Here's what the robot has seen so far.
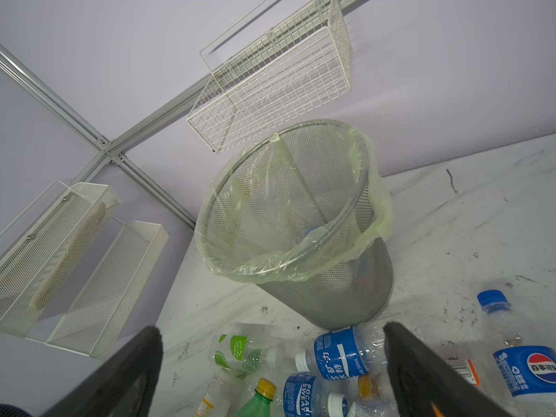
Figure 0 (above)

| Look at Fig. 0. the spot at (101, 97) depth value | 59.4 cm |
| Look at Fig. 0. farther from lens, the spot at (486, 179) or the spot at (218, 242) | The spot at (486, 179) |
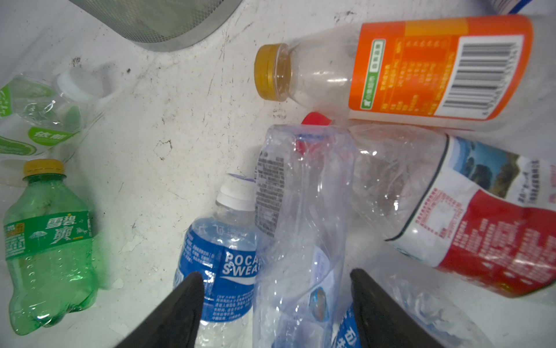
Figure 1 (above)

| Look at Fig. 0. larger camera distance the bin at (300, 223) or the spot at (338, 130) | The bin at (300, 223) |
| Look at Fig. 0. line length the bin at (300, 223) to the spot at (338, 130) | 24.1 cm |
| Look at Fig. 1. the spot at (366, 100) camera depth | 12.1 cm |
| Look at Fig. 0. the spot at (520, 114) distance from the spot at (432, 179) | 18.0 cm |
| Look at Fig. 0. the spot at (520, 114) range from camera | 46.4 cm |
